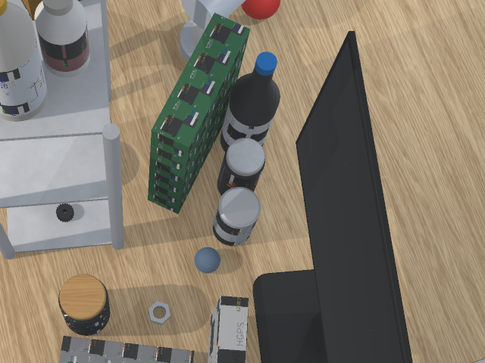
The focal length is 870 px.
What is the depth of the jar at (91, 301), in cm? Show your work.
True span: about 7.2 cm
Edge pixels: (62, 313), (108, 295)
Span in the image = sqrt((108 - 62)^2 + (313 - 295)^2) = 49 px
Distance from the camera = focal length * true span / span in the image = 870 * 7.2 / 49 = 127.8 cm
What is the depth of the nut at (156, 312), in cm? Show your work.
True span: about 3.6 cm
Edge pixels: (148, 310), (170, 316)
Span in the image = sqrt((170 - 148)^2 + (316 - 310)^2) = 23 px
Distance from the camera = focal length * true span / span in the image = 870 * 3.6 / 23 = 136.2 cm
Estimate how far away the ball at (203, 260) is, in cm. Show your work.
True span: about 4.2 cm
Edge pixels: (194, 260), (220, 260)
Span in the image = 220 - 194 = 26 px
Distance from the camera = focal length * true span / span in the image = 870 * 4.2 / 26 = 140.5 cm
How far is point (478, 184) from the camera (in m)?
1.54
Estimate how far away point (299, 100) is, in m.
1.55
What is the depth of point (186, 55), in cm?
152.9
